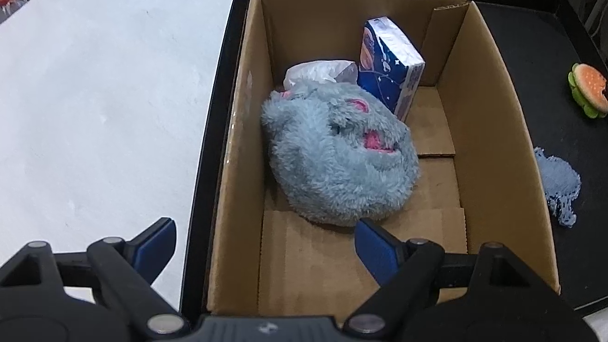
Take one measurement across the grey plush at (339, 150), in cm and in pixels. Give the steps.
Actual size ≈ 8.8 cm
Edges: (271, 167), (410, 133)
Size in the image = √((410 − 271)² + (167 − 133)²) = 143 px
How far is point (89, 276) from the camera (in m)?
0.082
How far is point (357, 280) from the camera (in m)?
0.201
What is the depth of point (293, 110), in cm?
19.8
